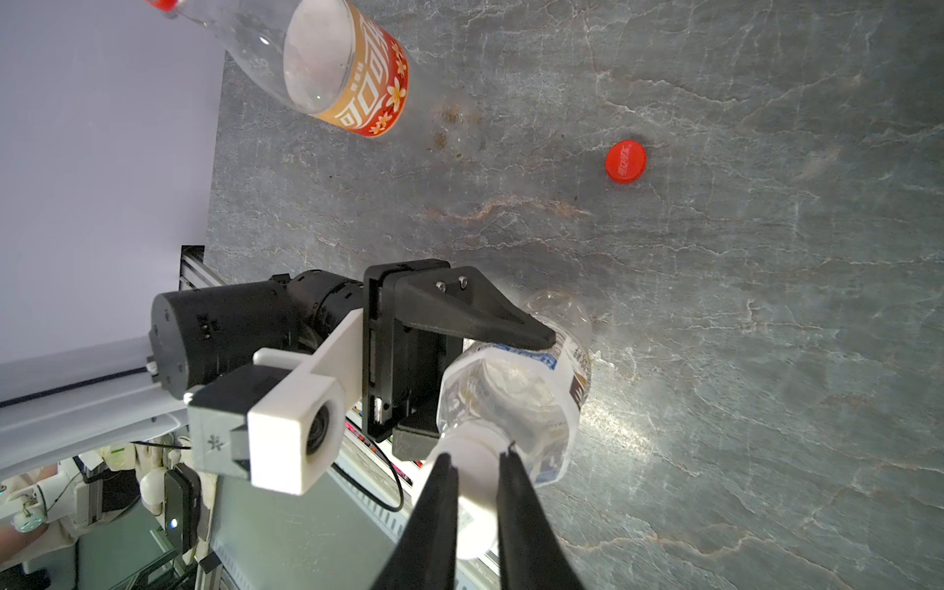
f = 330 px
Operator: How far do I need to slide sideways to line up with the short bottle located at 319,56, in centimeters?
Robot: 8.3 centimeters left.
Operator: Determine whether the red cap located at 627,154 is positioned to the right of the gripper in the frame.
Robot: Yes.
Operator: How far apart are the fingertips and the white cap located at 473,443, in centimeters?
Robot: 0.9 centimeters.
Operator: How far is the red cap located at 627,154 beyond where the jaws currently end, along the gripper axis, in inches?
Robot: 8.1 inches.
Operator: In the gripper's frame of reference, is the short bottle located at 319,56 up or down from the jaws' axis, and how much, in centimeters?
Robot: 11.1 centimeters up.
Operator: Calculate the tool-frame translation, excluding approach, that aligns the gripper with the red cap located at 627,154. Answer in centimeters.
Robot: 11.4 centimeters right; 5.9 centimeters up.
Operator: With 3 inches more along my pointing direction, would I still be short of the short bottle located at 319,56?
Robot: Yes.
